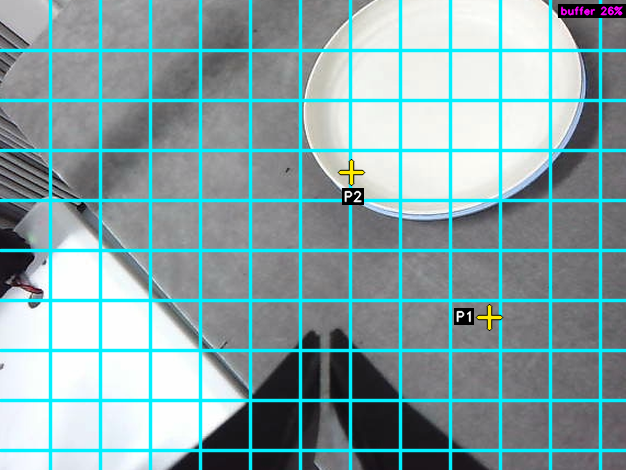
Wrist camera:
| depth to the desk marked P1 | 32.1 cm. |
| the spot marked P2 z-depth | 38.9 cm. |
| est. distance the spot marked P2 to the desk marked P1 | 14.9 cm. |
